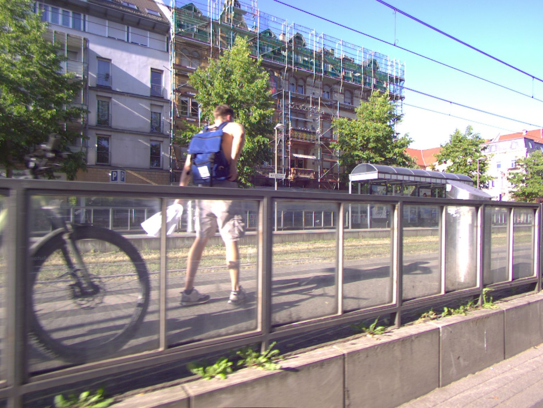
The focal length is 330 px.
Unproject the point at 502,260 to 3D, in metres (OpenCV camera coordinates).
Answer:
(2.36, 0.56, 3.51)

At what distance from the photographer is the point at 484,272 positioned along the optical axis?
3485 mm

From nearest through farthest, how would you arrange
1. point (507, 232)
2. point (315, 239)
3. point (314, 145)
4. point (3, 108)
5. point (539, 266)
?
1. point (507, 232)
2. point (539, 266)
3. point (315, 239)
4. point (3, 108)
5. point (314, 145)

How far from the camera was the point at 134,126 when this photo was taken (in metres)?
25.6

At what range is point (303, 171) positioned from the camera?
33.1 metres

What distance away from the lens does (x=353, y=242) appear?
11.5 m

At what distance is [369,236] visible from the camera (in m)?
14.2

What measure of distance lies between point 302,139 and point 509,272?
1189 inches

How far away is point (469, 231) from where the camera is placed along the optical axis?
141 inches

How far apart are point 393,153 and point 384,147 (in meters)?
1.33

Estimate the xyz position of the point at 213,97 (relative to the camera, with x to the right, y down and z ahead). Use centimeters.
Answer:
(-52, -92, 302)

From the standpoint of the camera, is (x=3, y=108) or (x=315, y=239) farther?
(x=3, y=108)

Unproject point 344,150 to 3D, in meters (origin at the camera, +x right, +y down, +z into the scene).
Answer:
(6.59, -4.59, 30.37)

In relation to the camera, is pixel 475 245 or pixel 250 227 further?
pixel 475 245

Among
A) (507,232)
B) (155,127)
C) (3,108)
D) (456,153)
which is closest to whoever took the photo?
(507,232)

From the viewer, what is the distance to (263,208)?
1914 mm

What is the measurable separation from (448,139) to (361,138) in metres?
19.3

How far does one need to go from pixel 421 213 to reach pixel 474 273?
1900 centimetres

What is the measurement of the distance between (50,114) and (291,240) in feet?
46.1

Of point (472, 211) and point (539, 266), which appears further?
point (539, 266)

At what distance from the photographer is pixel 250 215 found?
1953mm

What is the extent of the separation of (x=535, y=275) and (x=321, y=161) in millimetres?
32477

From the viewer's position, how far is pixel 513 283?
3957 millimetres
